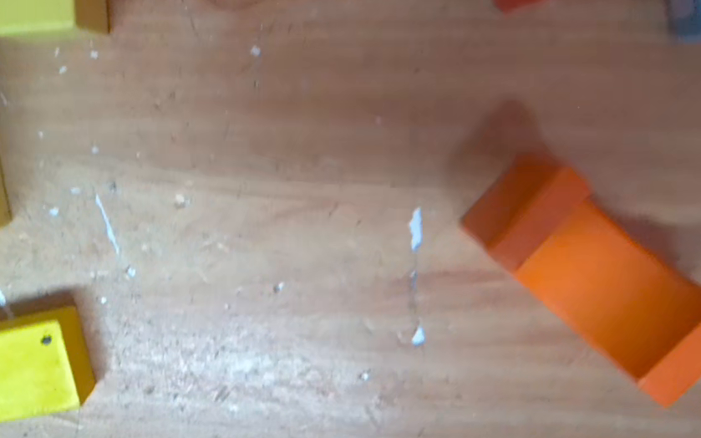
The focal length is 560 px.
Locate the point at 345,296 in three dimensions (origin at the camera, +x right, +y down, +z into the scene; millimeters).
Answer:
(-4, 23, 196)

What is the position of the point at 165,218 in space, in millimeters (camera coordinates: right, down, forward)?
(-65, 0, 187)

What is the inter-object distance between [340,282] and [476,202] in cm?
4.9

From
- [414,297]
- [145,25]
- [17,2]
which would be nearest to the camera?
[17,2]

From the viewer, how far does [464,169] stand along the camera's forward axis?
7.54 inches

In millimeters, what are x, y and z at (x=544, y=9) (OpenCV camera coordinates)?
(55, -60, 184)

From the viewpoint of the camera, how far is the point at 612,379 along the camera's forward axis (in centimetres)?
20.7

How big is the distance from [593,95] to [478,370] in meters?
0.087

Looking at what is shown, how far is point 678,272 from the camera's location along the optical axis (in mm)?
183

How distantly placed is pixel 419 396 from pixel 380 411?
1.4 cm

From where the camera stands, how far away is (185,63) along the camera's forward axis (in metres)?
0.178

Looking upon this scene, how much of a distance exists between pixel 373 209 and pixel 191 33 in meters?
0.081

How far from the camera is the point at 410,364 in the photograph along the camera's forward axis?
0.662 ft

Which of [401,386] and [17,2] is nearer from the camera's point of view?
[17,2]

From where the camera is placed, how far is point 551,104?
0.623 feet

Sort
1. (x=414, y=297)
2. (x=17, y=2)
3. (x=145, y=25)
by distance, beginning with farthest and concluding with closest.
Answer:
(x=414, y=297)
(x=145, y=25)
(x=17, y=2)

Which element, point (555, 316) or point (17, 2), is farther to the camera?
point (555, 316)

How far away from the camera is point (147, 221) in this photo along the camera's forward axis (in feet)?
0.613

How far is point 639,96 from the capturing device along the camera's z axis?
191 millimetres

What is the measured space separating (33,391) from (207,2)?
0.453ft

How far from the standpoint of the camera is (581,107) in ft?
0.626

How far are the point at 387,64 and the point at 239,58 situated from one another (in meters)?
0.047
